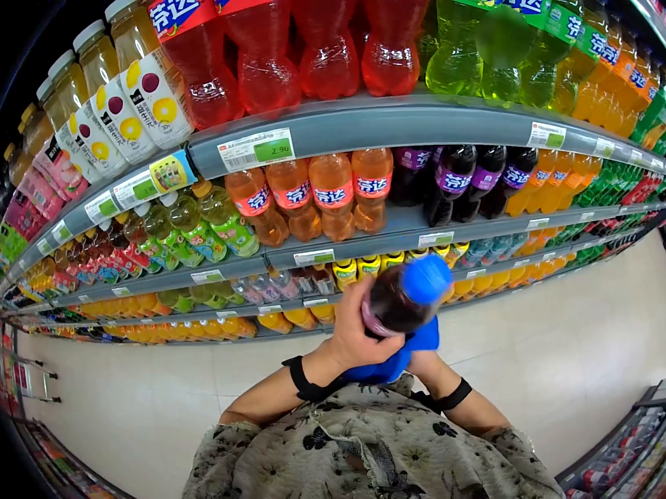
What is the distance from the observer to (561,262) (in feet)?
2.994

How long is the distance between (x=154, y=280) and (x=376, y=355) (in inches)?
23.46

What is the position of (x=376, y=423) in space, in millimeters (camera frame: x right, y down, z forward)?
(45, 201, 242)

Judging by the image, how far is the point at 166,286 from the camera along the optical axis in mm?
575

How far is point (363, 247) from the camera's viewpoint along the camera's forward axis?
68.9 centimetres

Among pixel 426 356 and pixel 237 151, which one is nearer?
pixel 237 151

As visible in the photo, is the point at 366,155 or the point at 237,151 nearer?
the point at 237,151

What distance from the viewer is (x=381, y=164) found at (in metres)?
0.348

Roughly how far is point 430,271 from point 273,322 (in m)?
0.937

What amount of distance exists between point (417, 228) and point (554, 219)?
41.9 cm

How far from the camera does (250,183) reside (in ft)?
1.174

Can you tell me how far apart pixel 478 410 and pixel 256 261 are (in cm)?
49.4

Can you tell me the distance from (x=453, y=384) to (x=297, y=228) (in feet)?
1.280

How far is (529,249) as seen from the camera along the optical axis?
741 mm

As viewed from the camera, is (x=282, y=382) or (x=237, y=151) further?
(x=282, y=382)

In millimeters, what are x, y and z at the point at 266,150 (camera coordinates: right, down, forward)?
(-73, -105, 253)

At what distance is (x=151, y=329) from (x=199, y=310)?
1.445 feet

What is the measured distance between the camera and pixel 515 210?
47.7 cm

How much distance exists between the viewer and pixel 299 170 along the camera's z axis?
1.170ft

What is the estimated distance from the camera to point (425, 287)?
154 mm

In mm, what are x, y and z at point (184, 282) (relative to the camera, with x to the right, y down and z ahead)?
(-363, 76, 545)
